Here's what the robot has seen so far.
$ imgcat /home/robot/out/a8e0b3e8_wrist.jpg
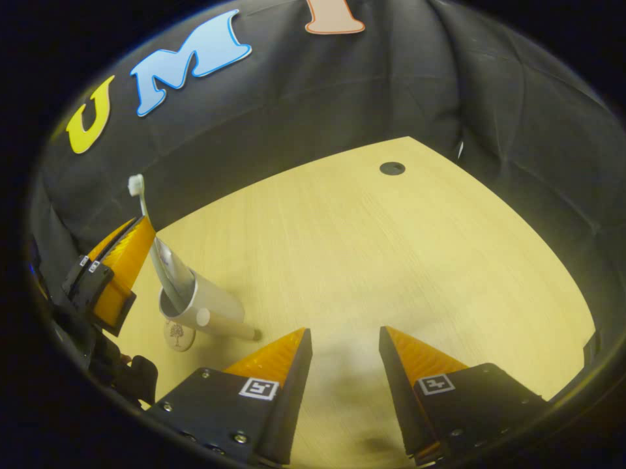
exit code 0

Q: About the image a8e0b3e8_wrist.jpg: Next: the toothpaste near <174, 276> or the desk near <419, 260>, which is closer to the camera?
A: the toothpaste
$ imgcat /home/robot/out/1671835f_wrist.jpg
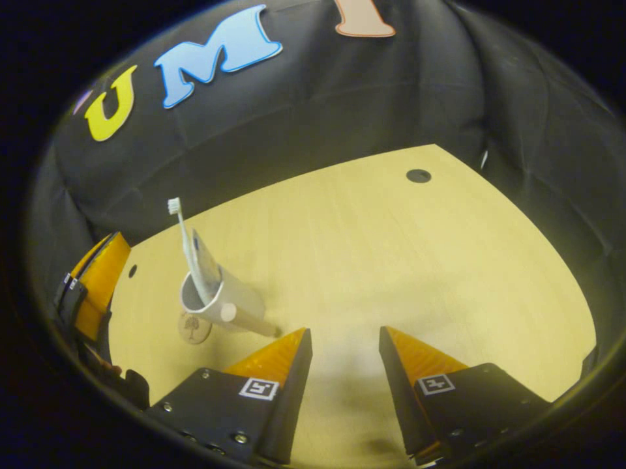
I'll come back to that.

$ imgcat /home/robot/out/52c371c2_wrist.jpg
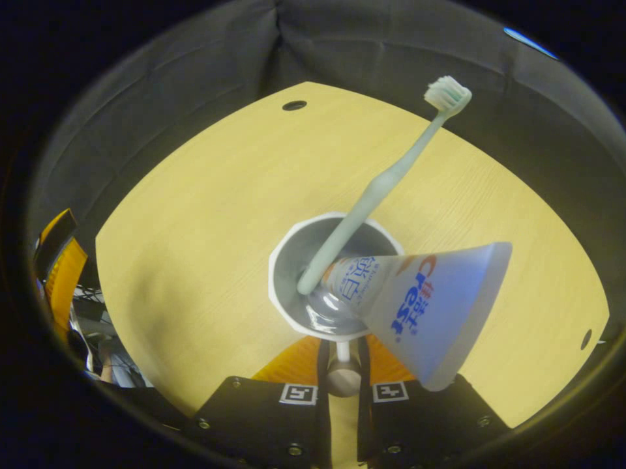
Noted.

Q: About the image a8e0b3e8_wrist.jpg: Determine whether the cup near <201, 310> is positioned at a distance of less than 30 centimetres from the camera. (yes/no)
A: yes
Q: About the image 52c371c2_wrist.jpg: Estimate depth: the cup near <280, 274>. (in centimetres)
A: 12.9 centimetres
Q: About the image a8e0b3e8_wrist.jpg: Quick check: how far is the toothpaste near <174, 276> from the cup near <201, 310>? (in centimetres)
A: 5.1 centimetres
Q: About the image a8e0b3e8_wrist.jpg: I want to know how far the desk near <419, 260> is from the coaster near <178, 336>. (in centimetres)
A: 42.7 centimetres
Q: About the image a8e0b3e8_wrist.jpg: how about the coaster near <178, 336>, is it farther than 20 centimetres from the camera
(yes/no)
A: yes
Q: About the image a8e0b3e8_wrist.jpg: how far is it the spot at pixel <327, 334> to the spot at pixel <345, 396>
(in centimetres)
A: 9.3 centimetres
